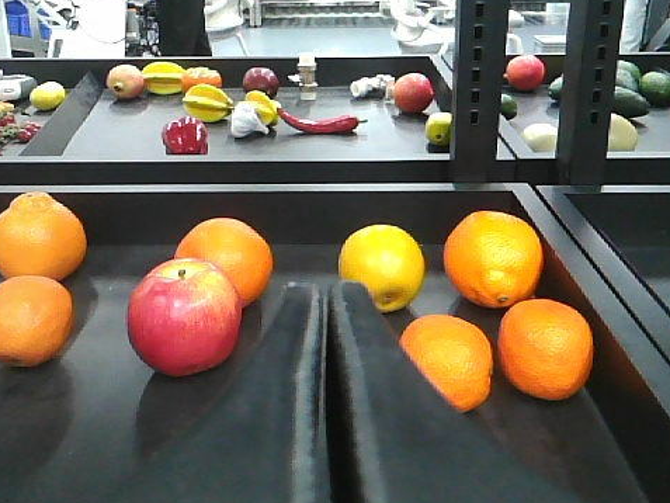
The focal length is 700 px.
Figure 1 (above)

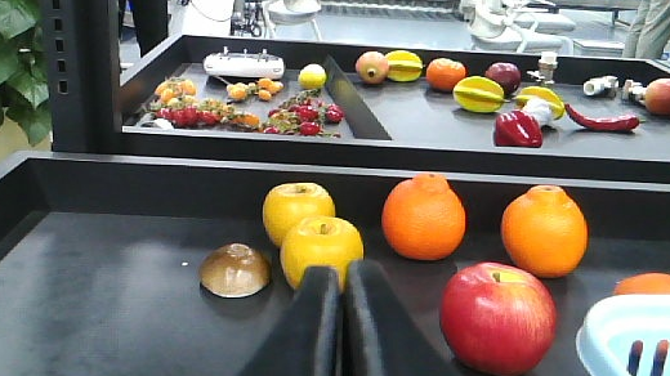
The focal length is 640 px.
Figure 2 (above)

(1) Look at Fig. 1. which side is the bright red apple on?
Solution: left
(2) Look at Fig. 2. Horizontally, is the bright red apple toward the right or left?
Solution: right
